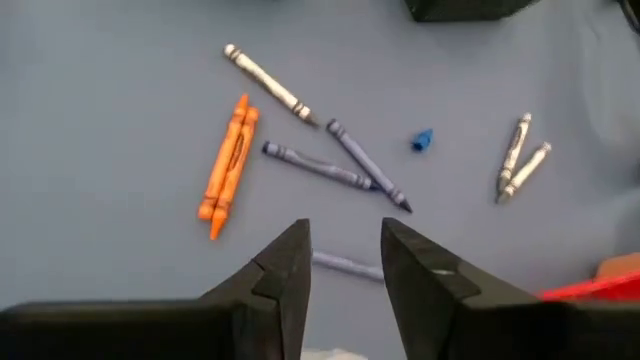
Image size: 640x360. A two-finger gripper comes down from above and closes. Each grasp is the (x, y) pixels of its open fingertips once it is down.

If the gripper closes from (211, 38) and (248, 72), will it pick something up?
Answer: No

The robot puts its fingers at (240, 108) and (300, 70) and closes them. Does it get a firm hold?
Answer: No

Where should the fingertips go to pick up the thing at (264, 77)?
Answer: [[260, 100], [283, 79]]

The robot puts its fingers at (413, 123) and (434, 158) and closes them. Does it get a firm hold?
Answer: Yes

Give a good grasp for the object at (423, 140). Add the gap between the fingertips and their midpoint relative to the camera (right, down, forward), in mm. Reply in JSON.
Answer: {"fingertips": [[408, 125], [436, 153]], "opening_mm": 33, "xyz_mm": [85, -33, 268]}

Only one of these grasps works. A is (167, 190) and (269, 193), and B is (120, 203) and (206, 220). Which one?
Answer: A

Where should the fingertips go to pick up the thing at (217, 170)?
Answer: [[201, 155], [259, 172]]

